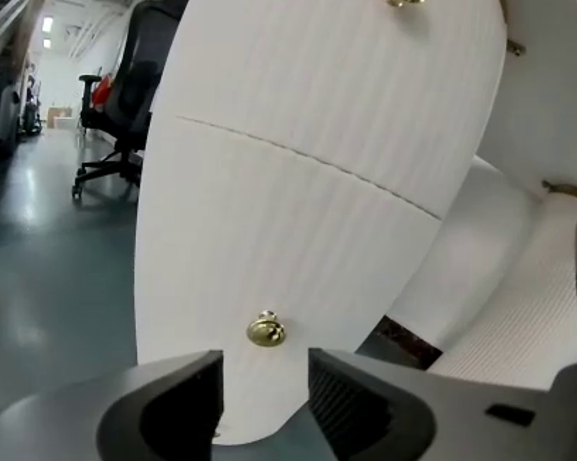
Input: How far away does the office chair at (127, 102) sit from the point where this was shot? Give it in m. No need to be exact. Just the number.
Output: 0.76
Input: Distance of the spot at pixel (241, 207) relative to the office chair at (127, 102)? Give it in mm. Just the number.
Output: 1115
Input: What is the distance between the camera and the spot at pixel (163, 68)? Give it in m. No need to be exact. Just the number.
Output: 0.81
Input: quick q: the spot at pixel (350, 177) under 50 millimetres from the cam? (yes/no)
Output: No.
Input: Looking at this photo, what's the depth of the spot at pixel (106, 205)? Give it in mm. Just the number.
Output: 819
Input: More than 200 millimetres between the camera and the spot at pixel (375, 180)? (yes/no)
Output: No.
